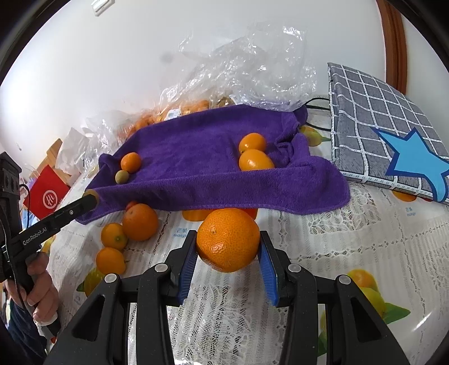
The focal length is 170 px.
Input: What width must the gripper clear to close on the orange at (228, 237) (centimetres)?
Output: approx. 3.9 cm
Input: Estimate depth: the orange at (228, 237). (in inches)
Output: approx. 3.8 in
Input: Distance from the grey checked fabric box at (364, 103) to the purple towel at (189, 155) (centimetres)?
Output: approx. 32.2 cm
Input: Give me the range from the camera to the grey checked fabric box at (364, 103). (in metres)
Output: approx. 0.204 m
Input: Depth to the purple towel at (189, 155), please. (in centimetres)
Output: approx. 26.3 cm
